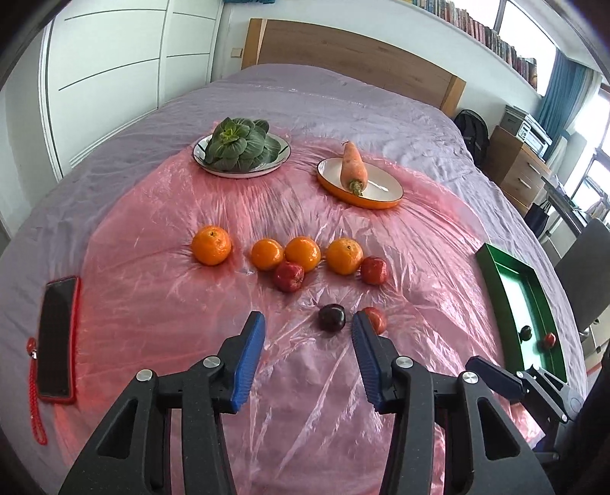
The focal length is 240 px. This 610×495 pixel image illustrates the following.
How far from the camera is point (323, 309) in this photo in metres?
0.23

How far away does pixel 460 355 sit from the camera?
0.713ft

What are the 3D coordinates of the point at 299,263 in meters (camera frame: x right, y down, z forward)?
(-0.007, 0.007, 0.261)

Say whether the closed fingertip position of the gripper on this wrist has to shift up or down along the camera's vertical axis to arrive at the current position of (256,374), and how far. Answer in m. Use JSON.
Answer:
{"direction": "down", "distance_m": 0.065}

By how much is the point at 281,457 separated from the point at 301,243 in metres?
0.22

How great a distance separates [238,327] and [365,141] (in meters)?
0.60

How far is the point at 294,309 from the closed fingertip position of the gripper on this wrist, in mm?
103

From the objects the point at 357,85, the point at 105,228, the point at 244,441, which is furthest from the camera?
the point at 357,85

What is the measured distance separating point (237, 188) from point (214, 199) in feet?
0.16

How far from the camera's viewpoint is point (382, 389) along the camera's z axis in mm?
68

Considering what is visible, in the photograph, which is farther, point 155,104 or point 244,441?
point 155,104

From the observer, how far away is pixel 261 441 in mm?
141

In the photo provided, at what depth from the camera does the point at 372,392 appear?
7.4cm

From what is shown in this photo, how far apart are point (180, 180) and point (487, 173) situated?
2.01 metres

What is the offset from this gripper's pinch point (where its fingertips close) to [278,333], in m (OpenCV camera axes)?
(-0.025, 0.036, 0.078)

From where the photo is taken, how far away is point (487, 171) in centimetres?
134.8

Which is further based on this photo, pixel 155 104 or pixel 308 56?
pixel 308 56

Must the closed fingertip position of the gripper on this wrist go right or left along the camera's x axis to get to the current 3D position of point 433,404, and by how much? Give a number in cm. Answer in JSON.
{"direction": "right", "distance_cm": 3.9}

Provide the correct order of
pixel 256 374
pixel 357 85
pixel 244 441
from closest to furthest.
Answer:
1. pixel 244 441
2. pixel 256 374
3. pixel 357 85

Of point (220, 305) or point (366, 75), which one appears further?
point (366, 75)

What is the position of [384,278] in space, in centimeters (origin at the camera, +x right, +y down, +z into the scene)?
(9.3, 2.4, 26.5)

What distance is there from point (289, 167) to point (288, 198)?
4.57 inches

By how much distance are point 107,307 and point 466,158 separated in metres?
1.39

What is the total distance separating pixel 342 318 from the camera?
0.737ft

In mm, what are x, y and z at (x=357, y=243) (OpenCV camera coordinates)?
(64, -18, 288)

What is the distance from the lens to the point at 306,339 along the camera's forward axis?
0.21m

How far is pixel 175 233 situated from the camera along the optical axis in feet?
0.81
